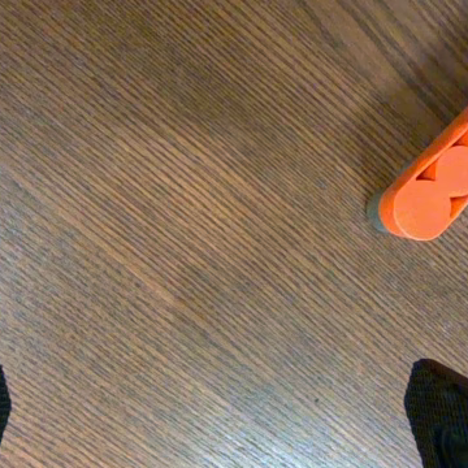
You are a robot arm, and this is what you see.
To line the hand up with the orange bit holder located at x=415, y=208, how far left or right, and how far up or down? Right by 62 millimetres and up by 24 millimetres
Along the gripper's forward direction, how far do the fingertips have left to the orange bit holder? ~46 millimetres
